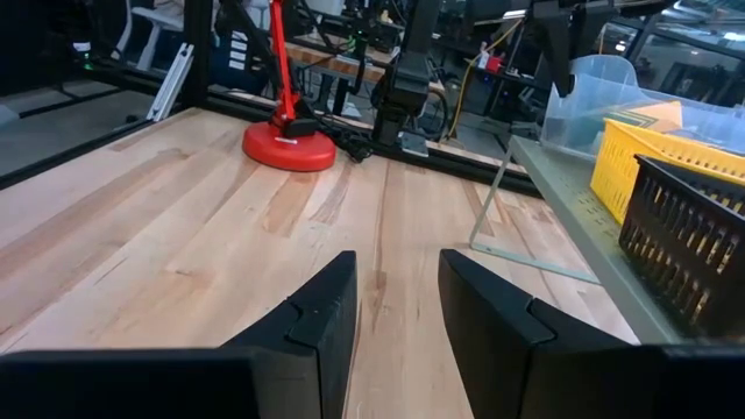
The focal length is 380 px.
Exercise: find the lateral displacement from the fingertips to the basket @ [681, 243].
=> Best guess: 12.6 cm to the right.
how far ahead along the gripper direction is the basket @ [681, 243]
=> 5.3 cm from the fingertips.
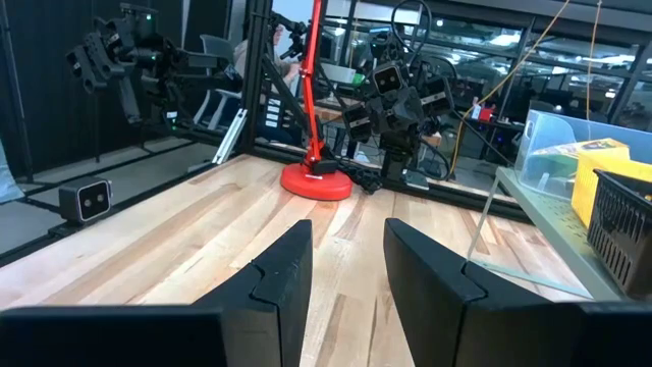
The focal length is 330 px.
Exercise: find the lateral displacement from the fingertips to the basket @ [621, 219].
=> Best guess: 16.6 cm to the right.
how far ahead along the gripper direction is the basket @ [621, 219]
=> 7.9 cm from the fingertips.
